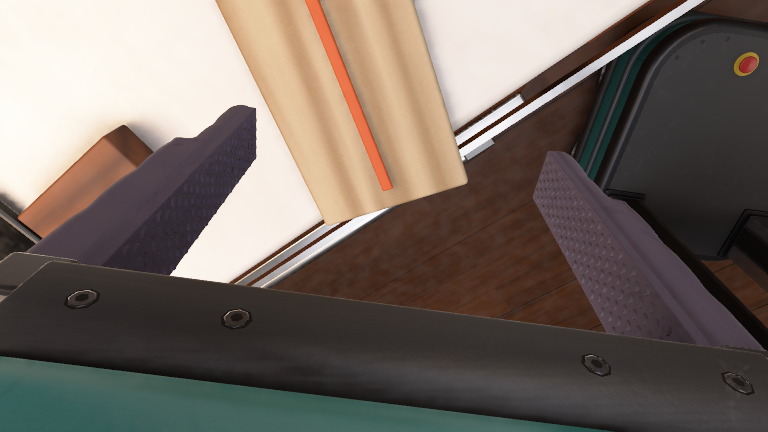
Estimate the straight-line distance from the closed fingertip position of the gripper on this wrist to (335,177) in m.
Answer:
0.21

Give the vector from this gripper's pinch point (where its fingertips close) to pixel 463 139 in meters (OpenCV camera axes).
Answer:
(0.080, -0.056, 0.294)

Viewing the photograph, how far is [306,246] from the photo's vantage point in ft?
1.72

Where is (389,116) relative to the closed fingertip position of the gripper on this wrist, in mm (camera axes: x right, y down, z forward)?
(-3, -55, 173)

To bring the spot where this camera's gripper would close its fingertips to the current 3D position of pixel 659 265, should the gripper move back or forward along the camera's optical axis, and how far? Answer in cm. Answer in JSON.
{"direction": "back", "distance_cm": 8.0}

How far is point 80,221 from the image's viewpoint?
0.11 m

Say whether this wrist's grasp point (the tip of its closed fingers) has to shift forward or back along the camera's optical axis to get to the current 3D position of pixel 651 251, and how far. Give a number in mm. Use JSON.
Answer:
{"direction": "back", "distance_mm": 74}

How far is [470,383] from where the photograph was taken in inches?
2.66

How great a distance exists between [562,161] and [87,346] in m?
0.18

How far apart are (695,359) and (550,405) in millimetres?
33

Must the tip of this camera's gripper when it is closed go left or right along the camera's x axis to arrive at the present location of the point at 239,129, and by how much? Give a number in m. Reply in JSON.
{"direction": "left", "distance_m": 0.063}

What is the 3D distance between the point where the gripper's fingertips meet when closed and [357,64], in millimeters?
181

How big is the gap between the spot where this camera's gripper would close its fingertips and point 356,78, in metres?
0.18

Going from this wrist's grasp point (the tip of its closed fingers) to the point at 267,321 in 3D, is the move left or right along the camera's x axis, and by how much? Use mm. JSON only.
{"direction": "left", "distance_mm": 26}

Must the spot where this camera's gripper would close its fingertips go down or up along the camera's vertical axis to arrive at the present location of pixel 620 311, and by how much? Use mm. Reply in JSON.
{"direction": "down", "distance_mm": 55}

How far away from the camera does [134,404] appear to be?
5.6cm

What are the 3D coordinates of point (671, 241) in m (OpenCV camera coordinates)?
(0.584, 0.052, 0.928)

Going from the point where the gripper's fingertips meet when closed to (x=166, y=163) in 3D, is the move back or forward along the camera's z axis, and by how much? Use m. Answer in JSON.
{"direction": "back", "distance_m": 0.068}

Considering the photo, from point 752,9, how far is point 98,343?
1.54 meters

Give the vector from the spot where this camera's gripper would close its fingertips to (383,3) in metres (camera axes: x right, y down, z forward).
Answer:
(-0.008, -0.129, 0.131)
